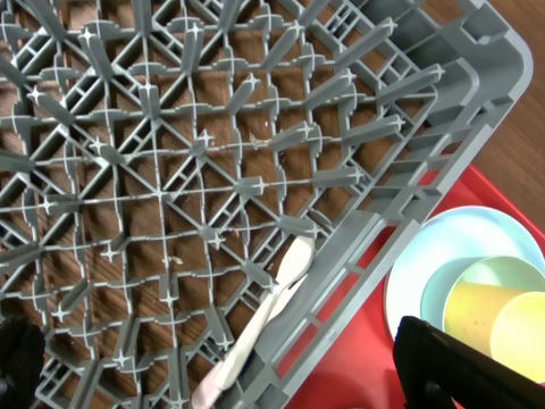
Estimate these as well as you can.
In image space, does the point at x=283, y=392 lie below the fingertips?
yes
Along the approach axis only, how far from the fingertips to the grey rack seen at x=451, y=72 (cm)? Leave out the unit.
28.7
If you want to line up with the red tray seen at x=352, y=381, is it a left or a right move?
right
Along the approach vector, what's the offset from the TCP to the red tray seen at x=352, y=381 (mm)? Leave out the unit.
187
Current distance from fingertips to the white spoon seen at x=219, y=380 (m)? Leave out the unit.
0.251
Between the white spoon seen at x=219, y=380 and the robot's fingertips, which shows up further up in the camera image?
the robot's fingertips
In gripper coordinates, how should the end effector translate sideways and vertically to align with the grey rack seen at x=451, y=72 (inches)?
8.4 right, then 1.4 up
